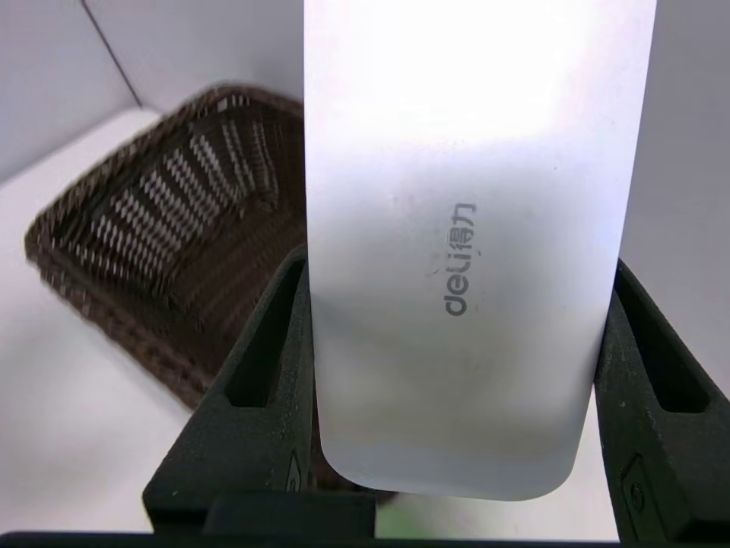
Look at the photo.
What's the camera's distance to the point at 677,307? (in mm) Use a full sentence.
The camera's distance to the point at 677,307 comes out to 263 mm.

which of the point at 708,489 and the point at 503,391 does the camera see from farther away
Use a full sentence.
Of the point at 708,489 and the point at 503,391, the camera is farther from the point at 503,391.

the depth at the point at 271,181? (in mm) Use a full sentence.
Seen from the camera, the point at 271,181 lies at a depth of 434 mm.

